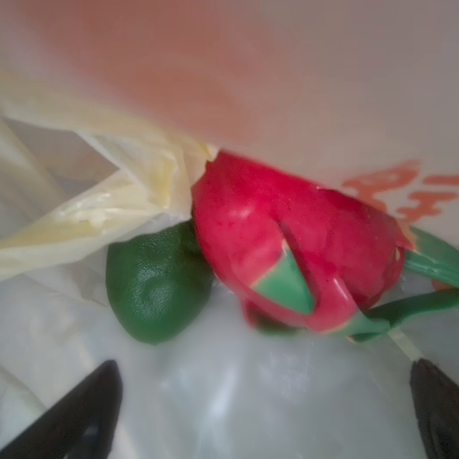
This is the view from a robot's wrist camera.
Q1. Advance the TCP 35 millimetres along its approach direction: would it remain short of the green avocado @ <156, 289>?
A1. yes

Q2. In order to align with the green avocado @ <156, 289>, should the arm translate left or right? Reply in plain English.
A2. Left, judging by the image.

